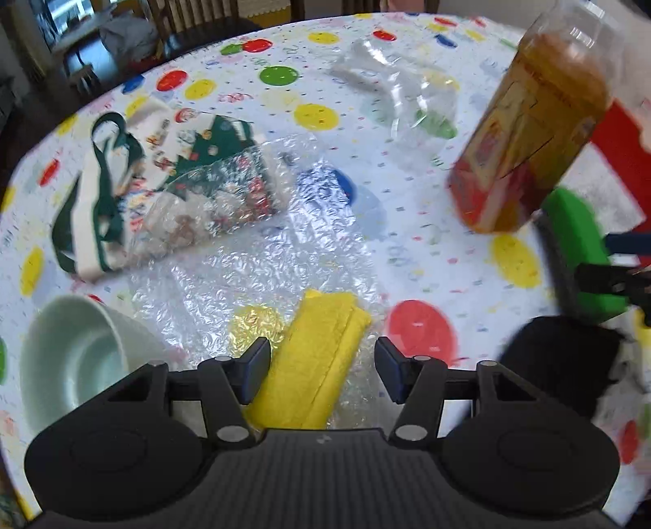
Between the point at column 494, row 501 and the point at column 366, row 425, the nearer to the camera turns out to be the point at column 494, row 501.
The camera sees the point at column 529, row 142 at a depth of 134 mm.
As far as I can tell, the point at column 461, row 25 is 413 mm from the camera.
The depth of the point at column 111, row 141 is 195 mm.
The z-distance from the camera to the point at column 125, row 135 is 198 mm.
The camera is separated from the point at column 464, row 100 by 288 mm.
The estimated distance from the point at column 366, row 425 to the point at column 461, row 25 is 679 mm.
